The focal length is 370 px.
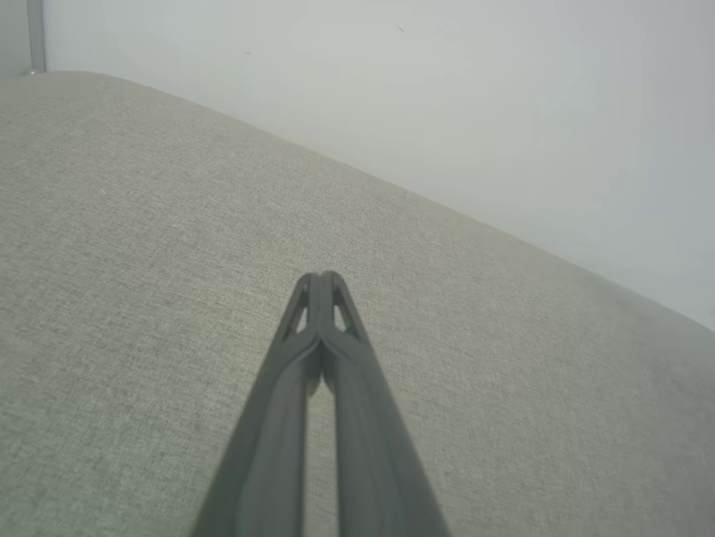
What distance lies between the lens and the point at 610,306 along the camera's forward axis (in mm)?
448

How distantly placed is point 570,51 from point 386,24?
0.278 meters

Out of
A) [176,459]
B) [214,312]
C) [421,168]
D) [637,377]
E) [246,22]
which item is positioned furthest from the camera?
[421,168]

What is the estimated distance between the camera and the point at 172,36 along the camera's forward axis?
56.0 cm

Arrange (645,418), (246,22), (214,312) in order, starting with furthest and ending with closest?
(246,22)
(645,418)
(214,312)

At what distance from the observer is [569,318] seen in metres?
0.379

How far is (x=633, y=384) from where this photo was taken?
33.7 cm

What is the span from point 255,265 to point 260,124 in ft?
1.533

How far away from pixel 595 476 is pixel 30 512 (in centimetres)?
30.6

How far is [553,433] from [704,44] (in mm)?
635

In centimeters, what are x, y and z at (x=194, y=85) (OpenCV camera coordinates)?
(-28.0, -31.5, 60.3)

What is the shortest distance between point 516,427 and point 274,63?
1.957ft

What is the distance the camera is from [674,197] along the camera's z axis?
2.153 ft

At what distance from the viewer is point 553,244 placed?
0.726m

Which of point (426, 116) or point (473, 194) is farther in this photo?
point (473, 194)

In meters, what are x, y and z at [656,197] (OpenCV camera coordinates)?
(0.534, -0.127, 0.659)

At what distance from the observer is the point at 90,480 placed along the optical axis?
143 mm

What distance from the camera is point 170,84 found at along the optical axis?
604 mm

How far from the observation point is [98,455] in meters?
0.149

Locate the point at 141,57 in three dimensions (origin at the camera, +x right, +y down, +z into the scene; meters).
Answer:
(-0.365, -0.358, 0.580)

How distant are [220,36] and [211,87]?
84 mm

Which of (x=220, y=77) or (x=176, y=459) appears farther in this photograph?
(x=220, y=77)

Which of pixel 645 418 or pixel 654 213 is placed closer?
pixel 645 418
